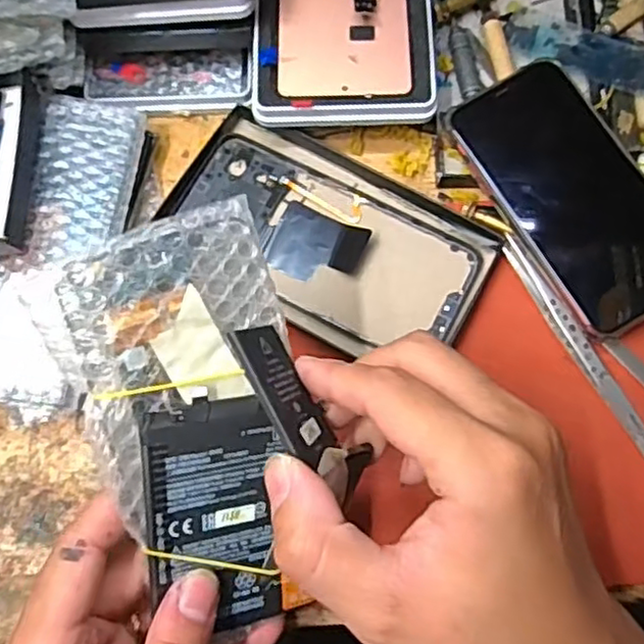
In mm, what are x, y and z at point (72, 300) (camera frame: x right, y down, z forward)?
(-84, -8, 238)

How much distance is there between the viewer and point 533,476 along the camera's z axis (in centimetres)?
21.0

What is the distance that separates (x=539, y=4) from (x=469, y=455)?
1.084 feet

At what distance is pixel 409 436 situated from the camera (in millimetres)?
219

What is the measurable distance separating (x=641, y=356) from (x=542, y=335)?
0.170 ft

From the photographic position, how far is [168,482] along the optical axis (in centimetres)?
25.8

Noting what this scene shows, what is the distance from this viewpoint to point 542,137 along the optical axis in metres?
0.362

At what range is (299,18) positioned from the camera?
373 mm

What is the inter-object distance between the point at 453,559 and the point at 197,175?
10.18 inches

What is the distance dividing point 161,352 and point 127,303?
22mm

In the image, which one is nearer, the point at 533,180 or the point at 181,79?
the point at 533,180

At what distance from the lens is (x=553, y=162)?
0.358 metres

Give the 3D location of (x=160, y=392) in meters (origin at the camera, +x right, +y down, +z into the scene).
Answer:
(-0.058, 0.025, 0.256)

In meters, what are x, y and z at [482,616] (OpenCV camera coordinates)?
(0.048, 0.088, 0.208)

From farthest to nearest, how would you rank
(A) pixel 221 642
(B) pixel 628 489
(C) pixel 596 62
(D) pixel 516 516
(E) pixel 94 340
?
(C) pixel 596 62, (B) pixel 628 489, (A) pixel 221 642, (E) pixel 94 340, (D) pixel 516 516

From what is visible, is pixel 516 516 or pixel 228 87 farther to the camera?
pixel 228 87

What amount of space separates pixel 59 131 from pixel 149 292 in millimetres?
177

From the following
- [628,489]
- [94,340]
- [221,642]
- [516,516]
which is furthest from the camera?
[628,489]

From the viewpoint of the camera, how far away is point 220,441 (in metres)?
0.263

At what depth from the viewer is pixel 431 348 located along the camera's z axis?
24.9cm

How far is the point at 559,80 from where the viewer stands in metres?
0.364

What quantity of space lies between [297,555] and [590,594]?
0.319ft
